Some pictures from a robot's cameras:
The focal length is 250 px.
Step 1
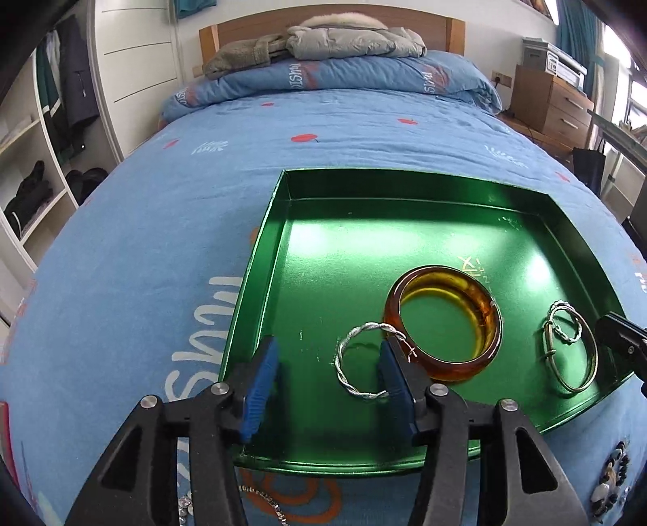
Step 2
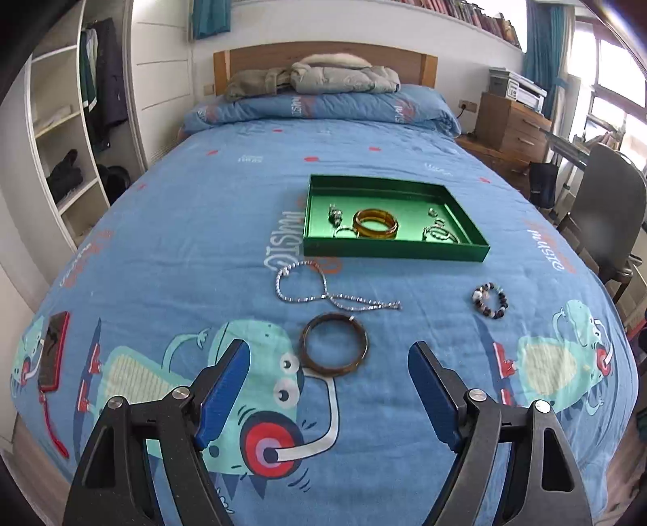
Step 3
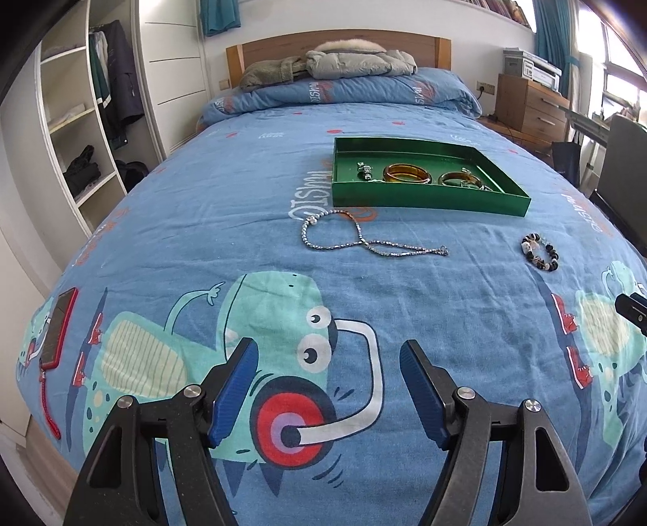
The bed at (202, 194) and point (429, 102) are 50 in apart.
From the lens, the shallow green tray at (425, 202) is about 12 in away.
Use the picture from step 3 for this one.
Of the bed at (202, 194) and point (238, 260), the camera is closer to point (238, 260).
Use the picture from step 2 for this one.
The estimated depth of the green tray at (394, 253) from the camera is 14 in.
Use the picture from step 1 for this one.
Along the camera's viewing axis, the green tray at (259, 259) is 6 in out.
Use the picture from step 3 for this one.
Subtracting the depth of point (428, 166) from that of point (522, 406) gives -14 in.
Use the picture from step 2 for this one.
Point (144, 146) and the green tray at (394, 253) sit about 59 in from each other.
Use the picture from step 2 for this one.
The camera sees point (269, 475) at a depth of 7 in.
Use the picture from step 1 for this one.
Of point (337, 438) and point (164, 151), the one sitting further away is point (164, 151).
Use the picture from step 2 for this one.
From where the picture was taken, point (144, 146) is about 39 in away.
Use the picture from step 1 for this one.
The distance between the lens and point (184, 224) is 9 in.
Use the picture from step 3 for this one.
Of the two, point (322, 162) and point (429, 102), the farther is point (429, 102).
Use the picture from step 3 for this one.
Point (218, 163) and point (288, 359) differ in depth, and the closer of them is point (288, 359).
